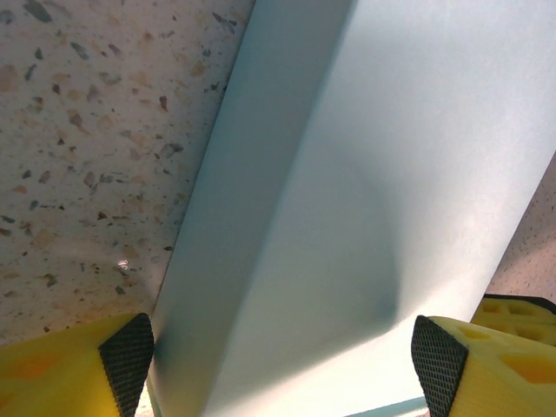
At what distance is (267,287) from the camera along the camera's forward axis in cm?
7.2

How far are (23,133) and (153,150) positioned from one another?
27mm

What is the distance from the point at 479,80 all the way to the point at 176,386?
10.7cm

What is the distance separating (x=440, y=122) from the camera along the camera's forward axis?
0.081 meters

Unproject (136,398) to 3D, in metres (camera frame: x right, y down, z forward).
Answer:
(-0.036, 0.049, 0.086)

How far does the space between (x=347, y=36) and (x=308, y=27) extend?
0.011m

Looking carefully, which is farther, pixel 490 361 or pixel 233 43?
pixel 233 43

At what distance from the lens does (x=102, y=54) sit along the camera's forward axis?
75 millimetres

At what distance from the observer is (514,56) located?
0.086 meters

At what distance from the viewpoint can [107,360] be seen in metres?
0.072

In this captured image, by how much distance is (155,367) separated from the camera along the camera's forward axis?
95mm

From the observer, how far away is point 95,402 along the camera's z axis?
6.8cm

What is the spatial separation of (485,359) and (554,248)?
0.273 m

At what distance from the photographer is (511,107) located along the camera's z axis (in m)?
0.092

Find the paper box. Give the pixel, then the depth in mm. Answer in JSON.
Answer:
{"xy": [365, 191], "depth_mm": 76}

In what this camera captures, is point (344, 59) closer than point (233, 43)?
Yes

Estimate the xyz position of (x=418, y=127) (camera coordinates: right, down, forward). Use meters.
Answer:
(0.032, -0.019, 0.078)
